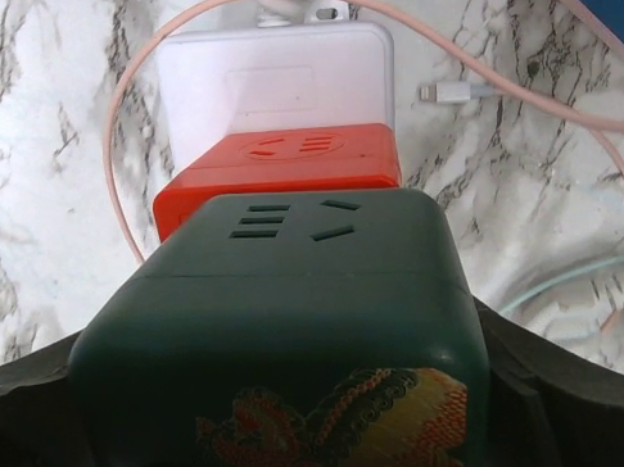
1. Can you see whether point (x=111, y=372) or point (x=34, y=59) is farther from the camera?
point (x=34, y=59)
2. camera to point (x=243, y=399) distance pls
0.065 m
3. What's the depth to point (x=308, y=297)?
0.067 m
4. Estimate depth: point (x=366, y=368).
0.061 m
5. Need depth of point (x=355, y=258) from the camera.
0.076 m
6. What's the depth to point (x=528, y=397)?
0.064 m
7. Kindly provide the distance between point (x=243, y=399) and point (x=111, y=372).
0.017 m
